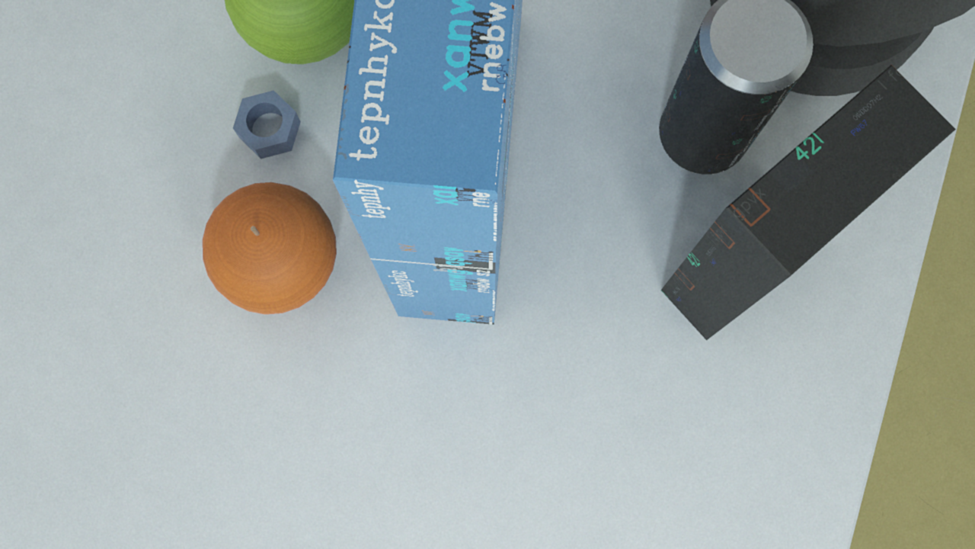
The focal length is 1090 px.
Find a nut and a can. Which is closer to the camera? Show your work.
Nut: at (259, 109), depth ≈ 63.2 cm
Can: at (733, 81), depth ≈ 50.5 cm
Comparison: 50.5 < 63.2
Closer: can
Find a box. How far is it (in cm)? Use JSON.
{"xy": [430, 148], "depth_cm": 36.0}
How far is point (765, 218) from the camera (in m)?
0.446
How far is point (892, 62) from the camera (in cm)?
61.2
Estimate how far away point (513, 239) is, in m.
0.625
